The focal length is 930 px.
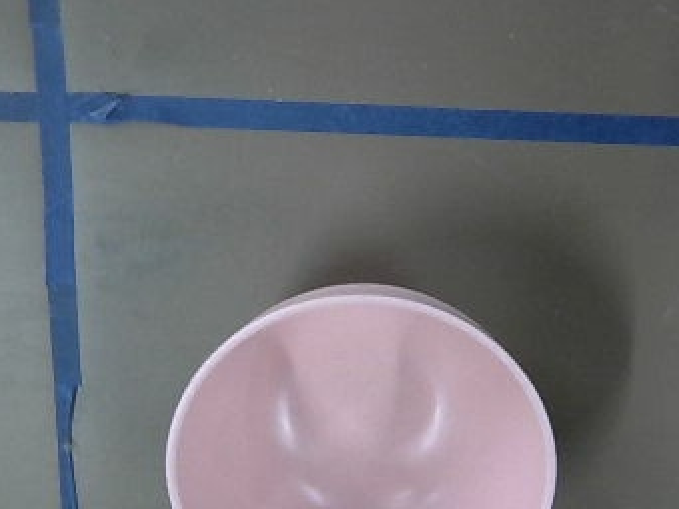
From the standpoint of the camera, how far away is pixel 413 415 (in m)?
0.34

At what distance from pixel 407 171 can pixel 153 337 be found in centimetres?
11.0

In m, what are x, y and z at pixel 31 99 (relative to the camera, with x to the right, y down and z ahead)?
(-0.102, -0.051, 0.315)

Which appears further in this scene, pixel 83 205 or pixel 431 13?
pixel 83 205

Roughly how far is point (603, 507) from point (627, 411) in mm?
41

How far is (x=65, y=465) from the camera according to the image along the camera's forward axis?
357 mm

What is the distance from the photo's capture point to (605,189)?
1.027ft

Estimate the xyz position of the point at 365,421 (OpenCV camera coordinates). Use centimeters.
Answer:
(1.0, 6.1, 34.0)

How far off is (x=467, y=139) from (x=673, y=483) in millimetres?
155

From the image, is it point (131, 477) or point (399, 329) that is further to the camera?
point (131, 477)

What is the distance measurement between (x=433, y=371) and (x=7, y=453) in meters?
0.16

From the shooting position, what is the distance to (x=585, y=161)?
0.31 meters

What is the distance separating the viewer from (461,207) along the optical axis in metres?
0.32

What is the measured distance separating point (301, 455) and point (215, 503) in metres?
0.04

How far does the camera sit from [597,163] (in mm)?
310

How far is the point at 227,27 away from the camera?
304 mm

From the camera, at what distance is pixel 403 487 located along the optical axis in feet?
1.12

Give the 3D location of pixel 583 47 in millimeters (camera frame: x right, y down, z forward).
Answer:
(80, -68, 299)

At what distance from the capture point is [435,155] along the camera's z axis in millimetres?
313

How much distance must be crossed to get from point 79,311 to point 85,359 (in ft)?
0.06

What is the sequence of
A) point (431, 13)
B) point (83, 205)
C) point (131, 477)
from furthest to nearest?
point (131, 477) > point (83, 205) > point (431, 13)

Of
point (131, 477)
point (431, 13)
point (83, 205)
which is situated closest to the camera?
point (431, 13)
